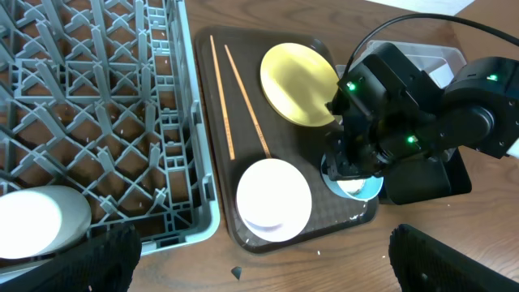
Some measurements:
Fingertips to the shallow black tray at (x=294, y=141): how far? 40.0 centimetres.
How distant is the light blue bowl at (x=371, y=187) from the gripper fingertips? 43.2 centimetres.
